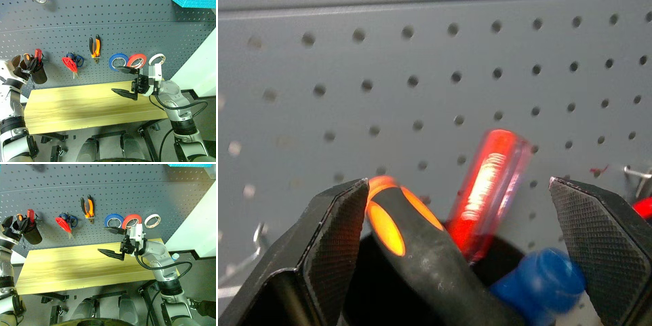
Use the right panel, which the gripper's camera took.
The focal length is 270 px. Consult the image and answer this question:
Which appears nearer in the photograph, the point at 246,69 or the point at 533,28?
the point at 246,69

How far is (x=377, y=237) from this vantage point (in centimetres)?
11.9

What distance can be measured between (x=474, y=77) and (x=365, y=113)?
0.071 m

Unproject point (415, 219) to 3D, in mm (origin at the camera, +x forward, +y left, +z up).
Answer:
(116, 8, -24)

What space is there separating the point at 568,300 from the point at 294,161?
0.524 feet

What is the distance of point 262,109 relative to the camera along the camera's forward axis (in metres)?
0.154

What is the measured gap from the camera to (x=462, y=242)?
0.137 m

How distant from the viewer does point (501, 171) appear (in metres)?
0.135

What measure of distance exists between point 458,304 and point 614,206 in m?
0.059

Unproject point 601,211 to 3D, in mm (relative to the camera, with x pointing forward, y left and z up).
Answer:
(75, -47, -14)

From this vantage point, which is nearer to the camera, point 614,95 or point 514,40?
point 514,40

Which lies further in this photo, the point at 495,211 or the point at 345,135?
the point at 345,135

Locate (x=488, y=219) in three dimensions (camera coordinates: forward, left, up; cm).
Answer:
(13.7, -2.8, -2.8)

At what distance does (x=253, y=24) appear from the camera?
0.140 meters

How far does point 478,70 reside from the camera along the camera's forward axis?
0.551 ft

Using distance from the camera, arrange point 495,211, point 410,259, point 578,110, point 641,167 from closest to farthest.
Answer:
point 410,259, point 495,211, point 578,110, point 641,167

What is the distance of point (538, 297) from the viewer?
0.086 meters

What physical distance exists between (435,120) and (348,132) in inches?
2.16

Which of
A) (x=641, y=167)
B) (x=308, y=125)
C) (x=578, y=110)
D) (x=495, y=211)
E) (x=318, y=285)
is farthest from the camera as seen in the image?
(x=641, y=167)

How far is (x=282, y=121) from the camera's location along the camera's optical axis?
15.7 centimetres

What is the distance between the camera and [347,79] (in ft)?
0.514

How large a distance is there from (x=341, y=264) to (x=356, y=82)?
0.375 ft

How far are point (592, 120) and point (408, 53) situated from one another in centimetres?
13.9
